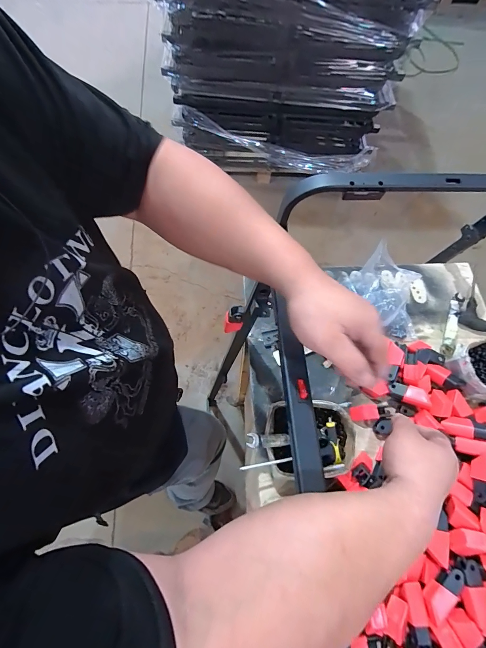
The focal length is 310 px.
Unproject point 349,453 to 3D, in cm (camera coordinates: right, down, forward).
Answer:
(20.5, 25.0, 59.5)

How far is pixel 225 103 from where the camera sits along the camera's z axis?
156.5 cm

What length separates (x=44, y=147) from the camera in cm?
23.6

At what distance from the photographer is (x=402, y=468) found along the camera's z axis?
1.088ft

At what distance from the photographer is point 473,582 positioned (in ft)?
1.672

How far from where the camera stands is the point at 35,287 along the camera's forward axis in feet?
0.770

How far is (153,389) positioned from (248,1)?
60.08 inches

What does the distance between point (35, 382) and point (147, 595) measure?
6.14 inches

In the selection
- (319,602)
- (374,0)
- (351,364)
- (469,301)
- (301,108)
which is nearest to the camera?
(319,602)

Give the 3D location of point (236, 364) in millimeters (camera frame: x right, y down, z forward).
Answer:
(-33, 190, 1457)

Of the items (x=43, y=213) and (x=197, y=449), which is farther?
(x=197, y=449)

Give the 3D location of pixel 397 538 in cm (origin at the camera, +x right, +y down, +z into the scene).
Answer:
(13.7, 19.0, 27.2)

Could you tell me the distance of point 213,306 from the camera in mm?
1627

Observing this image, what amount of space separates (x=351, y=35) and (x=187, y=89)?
0.756 meters

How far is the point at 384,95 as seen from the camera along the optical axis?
1597mm

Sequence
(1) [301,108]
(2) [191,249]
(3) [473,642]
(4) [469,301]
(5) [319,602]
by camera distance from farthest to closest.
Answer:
(1) [301,108]
(4) [469,301]
(3) [473,642]
(2) [191,249]
(5) [319,602]

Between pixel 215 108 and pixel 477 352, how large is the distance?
5.332 feet

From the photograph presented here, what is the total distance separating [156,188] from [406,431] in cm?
40.7

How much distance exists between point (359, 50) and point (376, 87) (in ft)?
0.696

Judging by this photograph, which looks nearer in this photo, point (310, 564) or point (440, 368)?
point (310, 564)

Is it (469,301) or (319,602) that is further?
(469,301)

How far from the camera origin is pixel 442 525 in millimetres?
539

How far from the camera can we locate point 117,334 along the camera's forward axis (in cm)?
33.6
